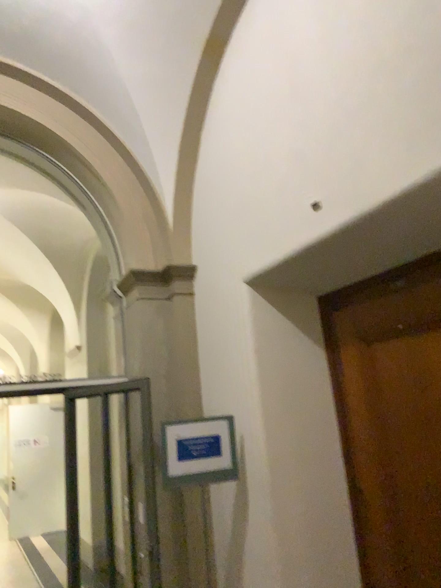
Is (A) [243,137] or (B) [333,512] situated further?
(A) [243,137]

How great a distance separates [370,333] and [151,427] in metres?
1.93

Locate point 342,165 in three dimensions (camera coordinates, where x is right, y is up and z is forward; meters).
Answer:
(0.63, 0.63, 2.51)

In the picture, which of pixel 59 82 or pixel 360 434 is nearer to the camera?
pixel 360 434

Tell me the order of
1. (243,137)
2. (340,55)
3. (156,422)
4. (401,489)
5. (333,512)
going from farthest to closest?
(156,422) > (243,137) > (333,512) > (401,489) > (340,55)

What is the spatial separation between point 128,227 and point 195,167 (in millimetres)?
752

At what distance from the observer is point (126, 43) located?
348cm

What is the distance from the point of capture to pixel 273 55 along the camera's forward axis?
313 centimetres

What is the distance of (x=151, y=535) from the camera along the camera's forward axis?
3619 millimetres

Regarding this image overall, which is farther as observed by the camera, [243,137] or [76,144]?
[76,144]

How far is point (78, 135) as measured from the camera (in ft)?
13.4

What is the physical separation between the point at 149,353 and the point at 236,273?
1.12 m

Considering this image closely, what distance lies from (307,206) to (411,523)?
183cm

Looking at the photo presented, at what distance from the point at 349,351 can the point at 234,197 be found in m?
1.35

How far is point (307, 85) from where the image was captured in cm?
279

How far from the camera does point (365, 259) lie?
8.95 feet

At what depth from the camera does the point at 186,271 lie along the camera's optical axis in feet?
13.1

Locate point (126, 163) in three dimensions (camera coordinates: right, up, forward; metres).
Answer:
(-0.80, 1.07, 4.21)

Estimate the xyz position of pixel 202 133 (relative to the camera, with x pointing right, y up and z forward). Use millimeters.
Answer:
(-142, 1264, 4000)

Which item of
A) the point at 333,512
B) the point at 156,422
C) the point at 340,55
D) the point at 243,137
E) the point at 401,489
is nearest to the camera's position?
the point at 340,55

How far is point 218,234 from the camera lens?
378cm

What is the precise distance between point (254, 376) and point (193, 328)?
948mm

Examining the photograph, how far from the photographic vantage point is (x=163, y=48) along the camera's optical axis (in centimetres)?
354
